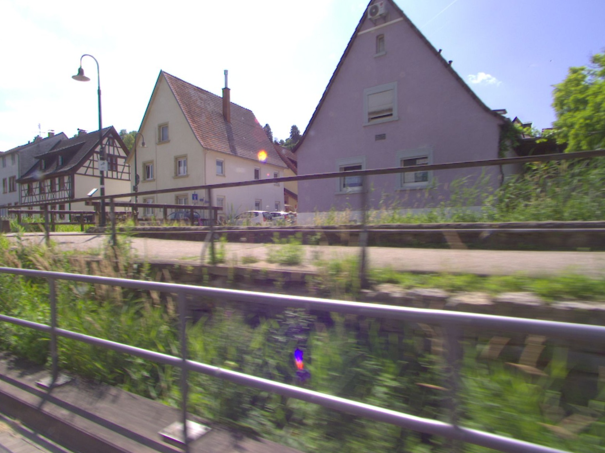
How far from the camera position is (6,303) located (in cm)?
494

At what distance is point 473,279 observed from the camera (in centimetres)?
355

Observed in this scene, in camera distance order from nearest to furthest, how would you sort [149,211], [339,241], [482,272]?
[482,272]
[339,241]
[149,211]

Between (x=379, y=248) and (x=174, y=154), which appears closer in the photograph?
(x=379, y=248)

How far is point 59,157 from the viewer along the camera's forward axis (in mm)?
39361

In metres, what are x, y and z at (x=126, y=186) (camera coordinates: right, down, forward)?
(-19.87, -4.39, 42.07)

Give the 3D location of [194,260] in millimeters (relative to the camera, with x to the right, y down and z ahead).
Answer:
(-1442, 441, 5053)

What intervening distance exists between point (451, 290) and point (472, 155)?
13.0 metres

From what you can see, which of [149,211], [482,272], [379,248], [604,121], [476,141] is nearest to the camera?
[482,272]

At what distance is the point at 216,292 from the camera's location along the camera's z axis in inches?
178

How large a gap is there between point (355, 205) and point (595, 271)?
14.5 meters

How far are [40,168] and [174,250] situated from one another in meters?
45.6

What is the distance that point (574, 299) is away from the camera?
10.0ft

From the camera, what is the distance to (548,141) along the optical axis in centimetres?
1581

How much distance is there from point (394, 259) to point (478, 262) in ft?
2.98

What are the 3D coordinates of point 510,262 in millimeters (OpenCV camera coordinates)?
(2235, 379, 4318)

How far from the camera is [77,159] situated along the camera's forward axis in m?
37.9

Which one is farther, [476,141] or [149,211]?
[149,211]

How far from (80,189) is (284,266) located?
1570 inches

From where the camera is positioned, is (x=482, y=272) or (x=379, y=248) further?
(x=379, y=248)

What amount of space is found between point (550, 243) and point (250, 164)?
28.4 m

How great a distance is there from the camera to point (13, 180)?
4444 cm

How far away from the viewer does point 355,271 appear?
12.0 feet
